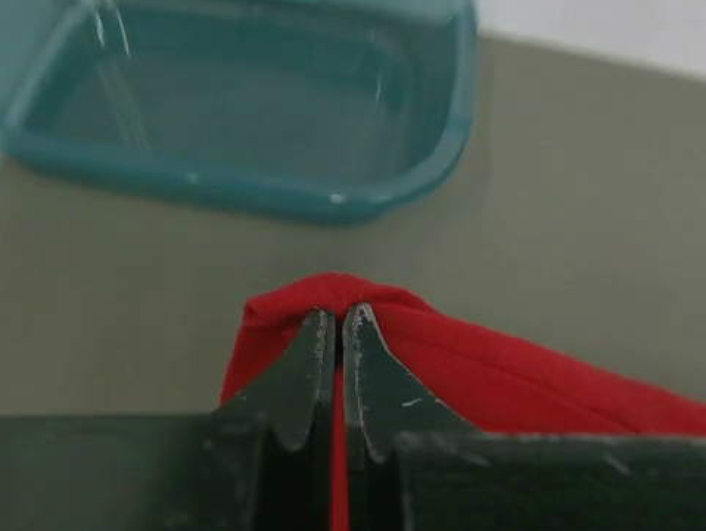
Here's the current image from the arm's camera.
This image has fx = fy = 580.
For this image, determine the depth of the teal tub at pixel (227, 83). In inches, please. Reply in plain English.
The teal tub at pixel (227, 83) has a depth from the camera of 18.8in.
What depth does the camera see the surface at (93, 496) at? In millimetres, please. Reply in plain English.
From where the picture was taken, the surface at (93, 496) is about 32mm away.
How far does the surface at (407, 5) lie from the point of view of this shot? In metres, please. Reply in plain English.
From the lens, the surface at (407, 5) is about 0.454m away.
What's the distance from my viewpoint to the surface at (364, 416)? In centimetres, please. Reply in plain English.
The camera sees the surface at (364, 416) at a depth of 7.9cm.
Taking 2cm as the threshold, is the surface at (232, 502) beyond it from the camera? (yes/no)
yes
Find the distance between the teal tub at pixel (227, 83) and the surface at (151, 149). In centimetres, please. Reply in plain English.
The segment joining the teal tub at pixel (227, 83) and the surface at (151, 149) has a length of 8.9cm.
